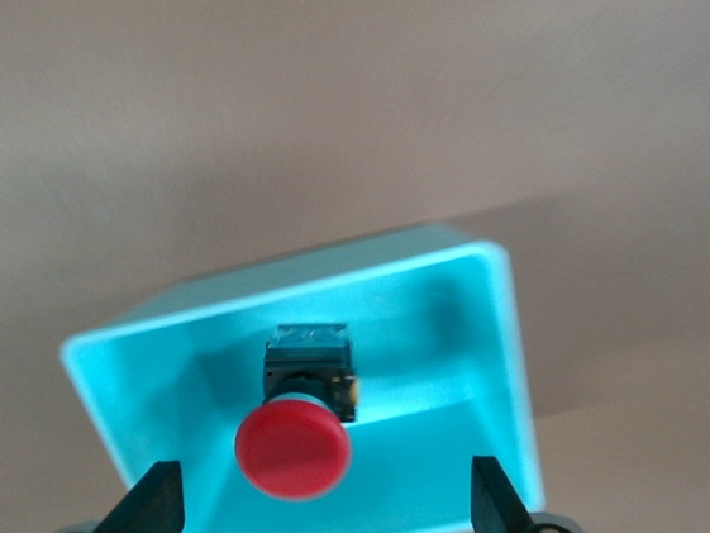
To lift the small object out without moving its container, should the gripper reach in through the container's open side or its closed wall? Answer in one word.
Open
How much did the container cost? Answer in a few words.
Can't tell from the photo.
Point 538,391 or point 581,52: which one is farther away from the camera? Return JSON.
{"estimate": "point 538,391"}
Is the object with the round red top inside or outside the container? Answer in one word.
Inside
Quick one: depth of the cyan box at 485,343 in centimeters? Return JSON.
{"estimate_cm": 18.8}
